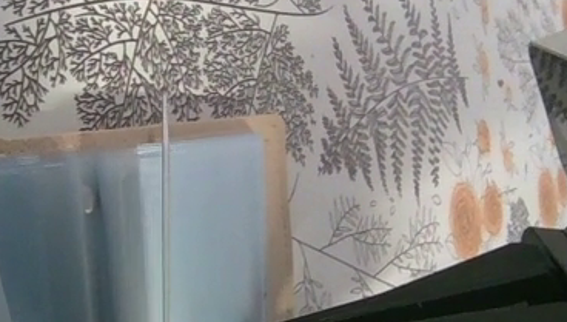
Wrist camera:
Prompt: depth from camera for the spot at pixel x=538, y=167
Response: About 47.0 cm from the camera.

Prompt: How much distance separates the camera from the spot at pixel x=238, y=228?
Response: I'd estimate 18.1 cm.

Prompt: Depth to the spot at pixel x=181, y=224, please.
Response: The depth is 16.1 cm.

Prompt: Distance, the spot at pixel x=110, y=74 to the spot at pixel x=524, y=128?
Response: Close to 34.5 cm.

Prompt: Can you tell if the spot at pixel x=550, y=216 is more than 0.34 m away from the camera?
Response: yep

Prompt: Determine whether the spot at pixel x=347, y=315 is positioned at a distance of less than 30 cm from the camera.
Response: yep

